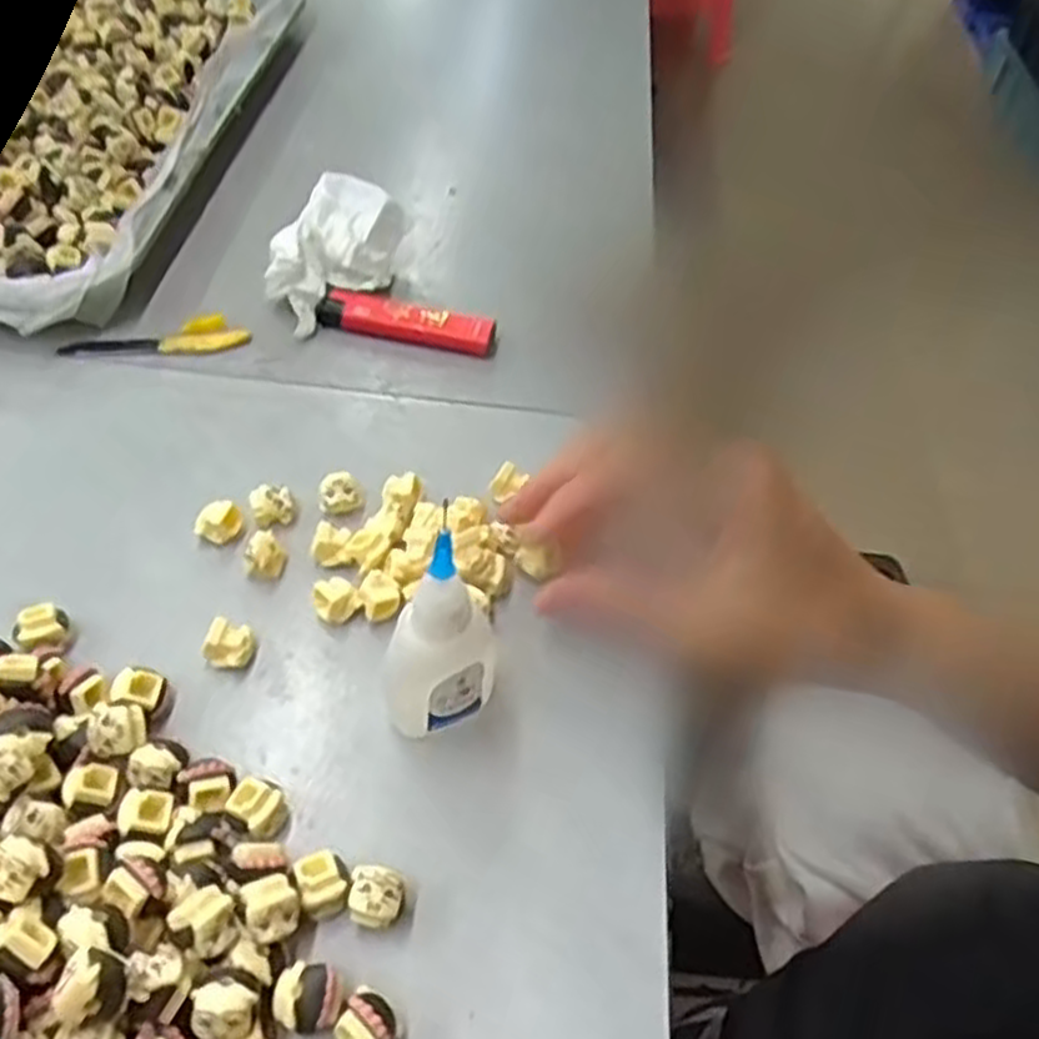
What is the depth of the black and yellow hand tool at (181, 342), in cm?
40.2
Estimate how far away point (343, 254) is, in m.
0.420
